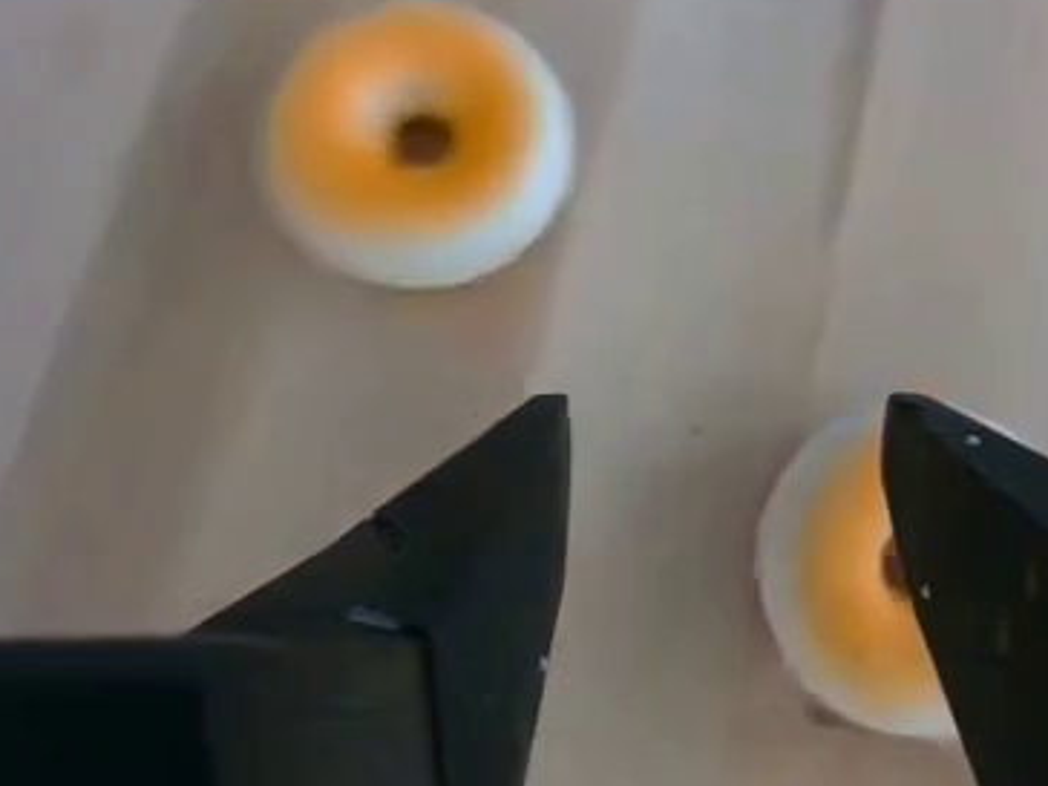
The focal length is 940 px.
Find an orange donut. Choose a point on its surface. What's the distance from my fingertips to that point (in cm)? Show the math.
Where the fingertips would meet: pixel (747, 445), depth ~ 10.9 cm
Orange donut: pixel (421, 113), depth ~ 14.8 cm
Forward = object depth - fingertip depth = 14.8 - 10.9 = 3.9 cm
Right of the fingertips ~ -4.8 cm
Down from the fingertips ~ -4.6 cm
Total distance = sqrt(forward**2 + right**2 + down**2) = sqrt(3.9**2 + (-4.8)**2 + (-4.6)**2) = 7.7 cm
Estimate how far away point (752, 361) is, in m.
0.160
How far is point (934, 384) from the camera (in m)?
0.162
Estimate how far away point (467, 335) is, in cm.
15.7
